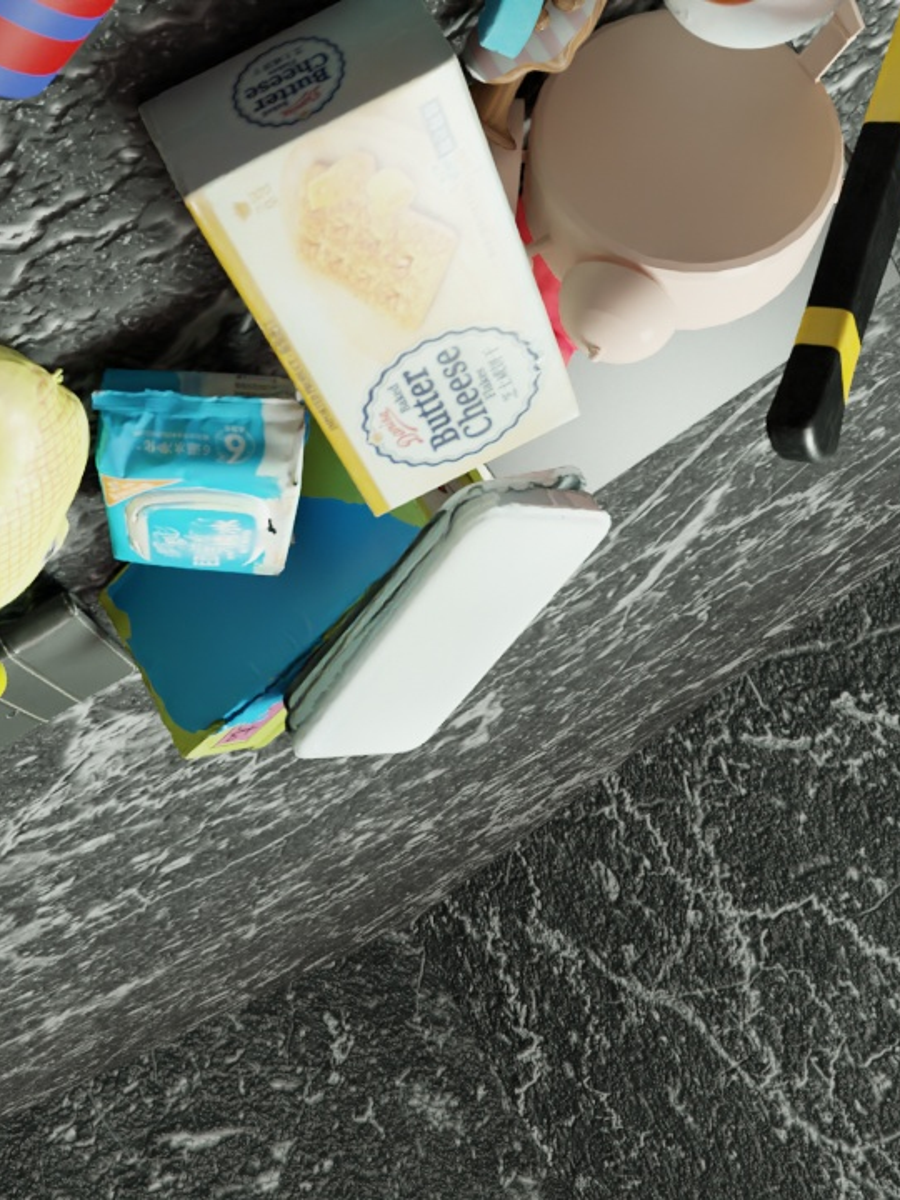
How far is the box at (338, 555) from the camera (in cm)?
83.2
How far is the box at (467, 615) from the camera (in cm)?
77.1
